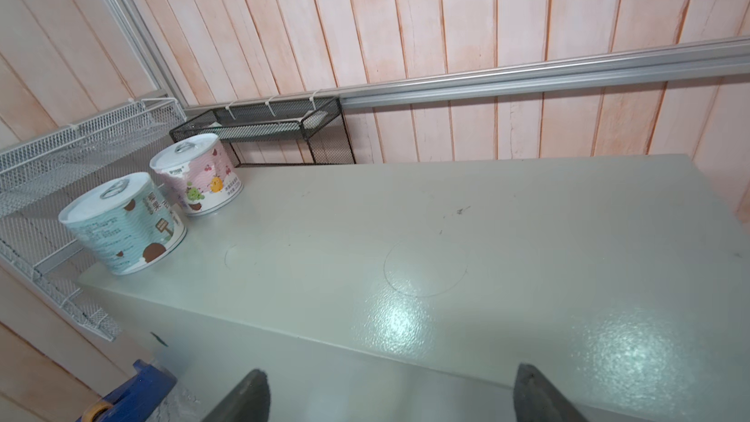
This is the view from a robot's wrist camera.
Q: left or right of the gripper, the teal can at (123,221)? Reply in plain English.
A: With the gripper as reference, the teal can at (123,221) sits to the left.
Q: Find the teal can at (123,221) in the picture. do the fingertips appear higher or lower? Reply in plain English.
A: In the picture, the fingertips appear lower than the teal can at (123,221).
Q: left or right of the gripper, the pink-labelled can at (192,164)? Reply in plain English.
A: With the gripper as reference, the pink-labelled can at (192,164) sits to the left.
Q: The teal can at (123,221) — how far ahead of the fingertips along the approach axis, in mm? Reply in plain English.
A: To be level with the teal can at (123,221), the gripper must still advance 177 mm.
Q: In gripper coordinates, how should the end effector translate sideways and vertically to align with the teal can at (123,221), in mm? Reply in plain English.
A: In the gripper's own frame, pointing the fingers straight at the teal can at (123,221) calls for a shift of 228 mm to the left and 41 mm down.
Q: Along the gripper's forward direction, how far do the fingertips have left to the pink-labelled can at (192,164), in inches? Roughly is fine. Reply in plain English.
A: Along the tool axis, the pink-labelled can at (192,164) sits beyond the tool tip by 10 in.
